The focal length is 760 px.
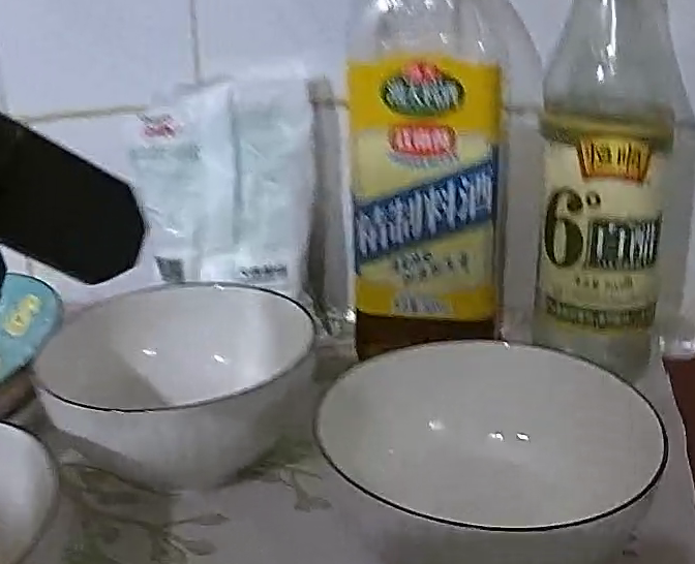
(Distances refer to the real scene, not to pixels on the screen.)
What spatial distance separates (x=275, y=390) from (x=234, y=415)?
1.9 cm

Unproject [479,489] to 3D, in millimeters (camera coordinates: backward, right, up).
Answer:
(-288, 51, -79)

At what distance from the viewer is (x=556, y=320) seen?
1.232 ft

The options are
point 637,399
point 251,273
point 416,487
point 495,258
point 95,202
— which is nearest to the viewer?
point 95,202

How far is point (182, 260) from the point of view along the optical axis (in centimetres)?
42.2

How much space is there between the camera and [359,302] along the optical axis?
1.308ft

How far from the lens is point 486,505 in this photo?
283mm

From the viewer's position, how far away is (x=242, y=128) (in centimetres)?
41.8

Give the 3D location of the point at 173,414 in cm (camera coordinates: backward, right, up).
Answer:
(-25.9, -6.0, -4.5)

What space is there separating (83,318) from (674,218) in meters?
0.309

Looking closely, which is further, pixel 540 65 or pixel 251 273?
pixel 251 273

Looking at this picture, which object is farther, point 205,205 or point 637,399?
point 205,205

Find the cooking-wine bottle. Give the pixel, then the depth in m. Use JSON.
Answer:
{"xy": [426, 147], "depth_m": 0.358}

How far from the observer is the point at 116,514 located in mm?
295

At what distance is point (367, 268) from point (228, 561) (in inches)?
6.73

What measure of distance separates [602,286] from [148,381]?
0.220 m

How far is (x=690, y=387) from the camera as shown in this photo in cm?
37.3

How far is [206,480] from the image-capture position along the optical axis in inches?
11.60
